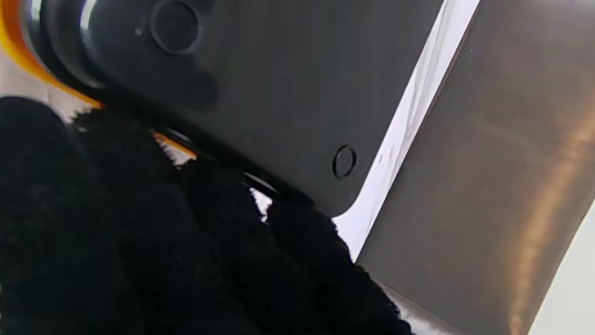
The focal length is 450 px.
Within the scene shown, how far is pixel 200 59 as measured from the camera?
0.359 ft

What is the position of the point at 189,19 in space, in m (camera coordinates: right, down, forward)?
(-0.024, -0.033, 0.105)

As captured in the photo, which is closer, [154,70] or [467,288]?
[154,70]

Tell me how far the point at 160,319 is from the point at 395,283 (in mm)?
395

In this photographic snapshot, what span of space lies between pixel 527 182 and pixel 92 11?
1.315ft

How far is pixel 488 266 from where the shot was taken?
1.303 ft

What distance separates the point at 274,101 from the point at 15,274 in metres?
0.07

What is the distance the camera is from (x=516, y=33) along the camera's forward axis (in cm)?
44.3

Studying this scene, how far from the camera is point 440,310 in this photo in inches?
16.23

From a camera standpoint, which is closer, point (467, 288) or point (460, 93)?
point (467, 288)

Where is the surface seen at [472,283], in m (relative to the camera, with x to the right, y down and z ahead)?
(0.166, 0.109, 0.401)

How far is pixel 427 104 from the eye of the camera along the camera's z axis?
1.544ft

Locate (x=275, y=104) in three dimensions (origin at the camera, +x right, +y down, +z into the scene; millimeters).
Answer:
(-6, -18, 128)

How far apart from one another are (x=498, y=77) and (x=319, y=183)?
14.37 inches

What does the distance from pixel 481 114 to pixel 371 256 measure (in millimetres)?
186

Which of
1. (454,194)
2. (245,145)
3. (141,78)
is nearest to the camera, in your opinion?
(141,78)

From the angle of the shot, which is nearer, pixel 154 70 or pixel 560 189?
pixel 154 70

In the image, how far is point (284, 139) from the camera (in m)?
0.13

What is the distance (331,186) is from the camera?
6.09 inches

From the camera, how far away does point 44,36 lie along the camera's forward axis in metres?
0.09

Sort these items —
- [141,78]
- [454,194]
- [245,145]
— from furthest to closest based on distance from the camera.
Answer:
[454,194], [245,145], [141,78]

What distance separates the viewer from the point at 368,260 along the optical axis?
46.8 centimetres
